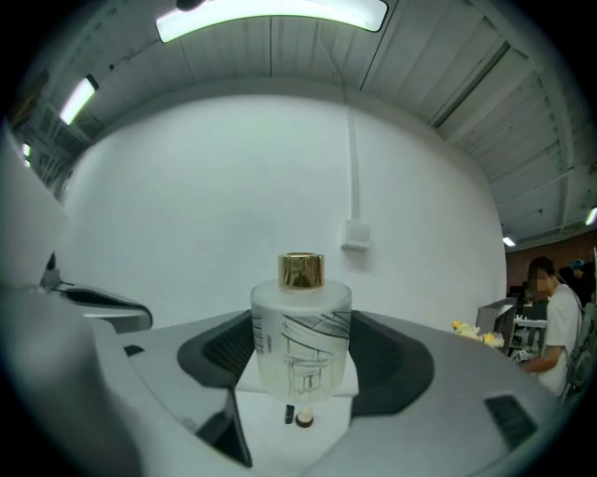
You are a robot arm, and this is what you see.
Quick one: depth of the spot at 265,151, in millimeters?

It's 508 mm away.

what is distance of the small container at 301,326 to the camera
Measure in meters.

It's roughly 0.066 m from the lens.

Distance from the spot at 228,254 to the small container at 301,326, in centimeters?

It's about 41.8 cm.

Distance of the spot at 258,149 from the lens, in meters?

Estimated at 0.507 m.

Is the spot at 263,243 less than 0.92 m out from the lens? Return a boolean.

True

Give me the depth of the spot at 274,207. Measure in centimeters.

46.3 cm or so.

